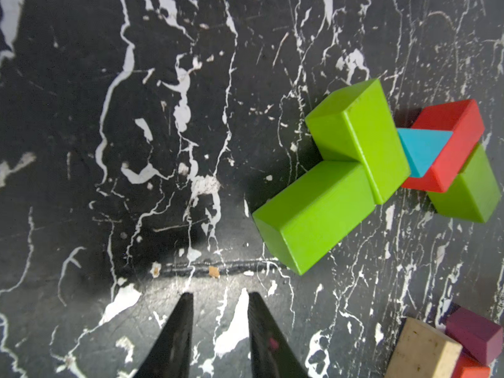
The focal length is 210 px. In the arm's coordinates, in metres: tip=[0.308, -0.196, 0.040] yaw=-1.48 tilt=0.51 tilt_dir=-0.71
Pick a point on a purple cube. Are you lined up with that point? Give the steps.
Purple cube: at (466, 323)
Spot straight below the gripper: (203, 273)
Offset right in the picture ≈ 0.271 m
Offset up in the picture ≈ -0.094 m
Picture right, in the arm's axes = (cos(yaw), sin(yaw)) = (cos(-1.48), sin(-1.48)) = (0.091, -0.996)
Picture up, in the arm's axes = (-sin(yaw), cos(yaw)) = (0.996, 0.091)
Move = offset right × picture right + offset up × picture up = 0.271 × (0.091, -0.996) + (-0.094) × (0.996, 0.091) = (-0.069, -0.278) m
Target = tip + move = (0.308, -0.196) + (-0.069, -0.278) = (0.239, -0.474) m
Length of the move = √((-0.069)² + (-0.278)²) = 0.286 m
Lined up (within 0.02 m)? 0.286 ≥ 0.02, so no
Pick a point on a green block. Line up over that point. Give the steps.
Green block: at (349, 122)
Spot straight below the gripper: (203, 273)
Offset right in the picture ≈ 0.067 m
Offset up in the picture ≈ 0.078 m
Picture right, in the arm's axes = (cos(yaw), sin(yaw)) = (cos(-1.48), sin(-1.48)) = (0.091, -0.996)
Picture up, in the arm's axes = (-sin(yaw), cos(yaw)) = (0.996, 0.091)
Move = offset right × picture right + offset up × picture up = 0.067 × (0.091, -0.996) + 0.078 × (0.996, 0.091) = (0.084, -0.060) m
Target = tip + move = (0.308, -0.196) + (0.084, -0.060) = (0.392, -0.256) m
Length of the move = √(0.084² + (-0.060)²) = 0.103 m
Already lined up (within 0.02 m)? 0.103 ≥ 0.02, so no
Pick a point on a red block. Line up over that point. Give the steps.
Red block: at (456, 117)
Spot straight below the gripper: (203, 273)
Offset right in the picture ≈ 0.170 m
Offset up in the picture ≈ 0.087 m
Picture right, in the arm's axes = (cos(yaw), sin(yaw)) = (cos(-1.48), sin(-1.48)) = (0.091, -0.996)
Picture up, in the arm's axes = (-sin(yaw), cos(yaw)) = (0.996, 0.091)
Move = offset right × picture right + offset up × picture up = 0.170 × (0.091, -0.996) + 0.087 × (0.996, 0.091) = (0.102, -0.161) m
Target = tip + move = (0.308, -0.196) + (0.102, -0.161) = (0.410, -0.357) m
Length of the move = √(0.102² + (-0.161)²) = 0.191 m
Already lined up (within 0.02 m)? 0.191 ≥ 0.02, so no
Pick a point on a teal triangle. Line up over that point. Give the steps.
Teal triangle: at (422, 142)
Spot straight below the gripper: (203, 273)
Offset right in the picture ≈ 0.129 m
Offset up in the picture ≈ 0.071 m
Picture right, in the arm's axes = (cos(yaw), sin(yaw)) = (cos(-1.48), sin(-1.48)) = (0.091, -0.996)
Picture up, in the arm's axes = (-sin(yaw), cos(yaw)) = (0.996, 0.091)
Move = offset right × picture right + offset up × picture up = 0.129 × (0.091, -0.996) + 0.071 × (0.996, 0.091) = (0.082, -0.122) m
Target = tip + move = (0.308, -0.196) + (0.082, -0.122) = (0.390, -0.318) m
Length of the move = √(0.082² + (-0.122)²) = 0.147 m
Already lined up (within 0.02 m)? 0.147 ≥ 0.02, so no
